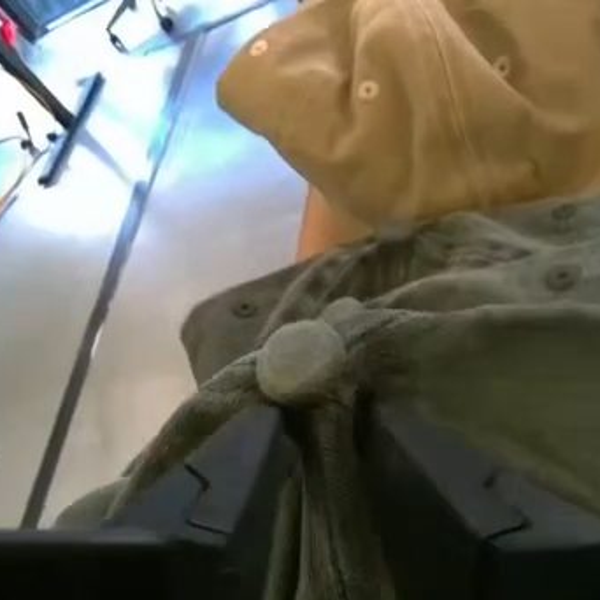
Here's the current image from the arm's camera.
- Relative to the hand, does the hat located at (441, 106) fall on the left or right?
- right
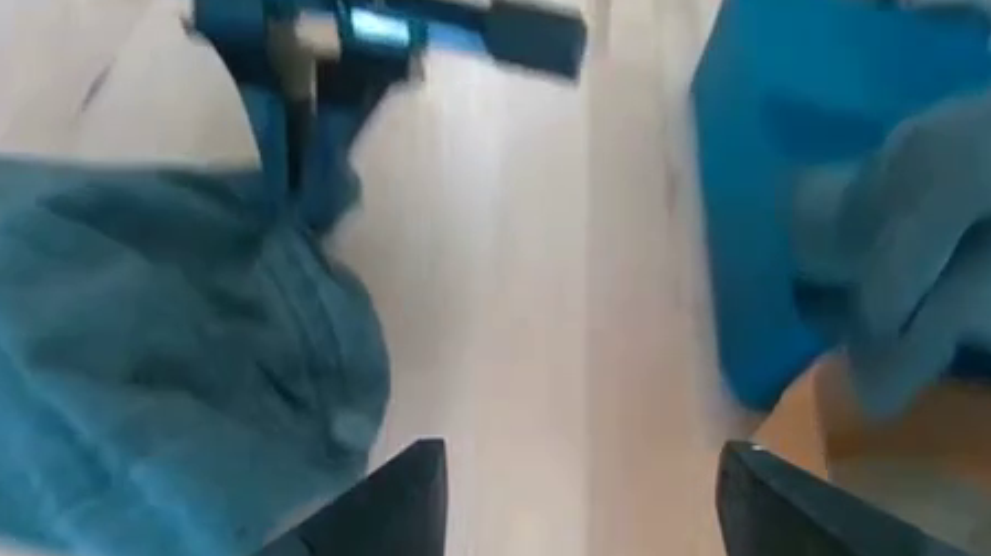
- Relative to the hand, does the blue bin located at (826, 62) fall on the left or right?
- right
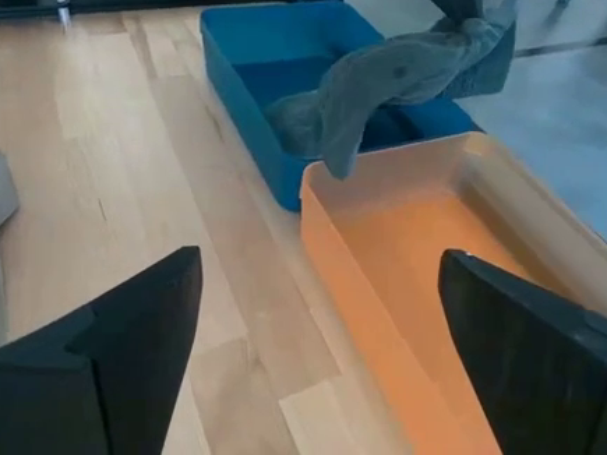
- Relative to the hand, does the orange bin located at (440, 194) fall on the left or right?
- right
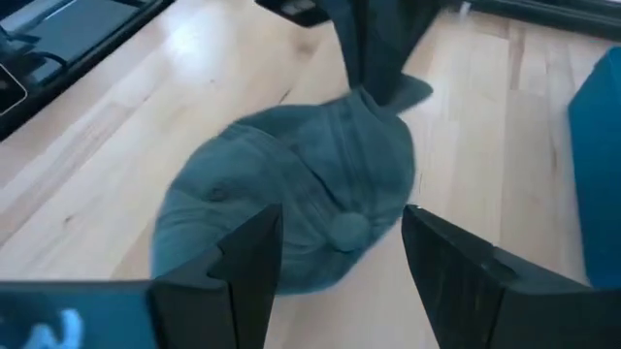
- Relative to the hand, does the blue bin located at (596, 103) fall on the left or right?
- right
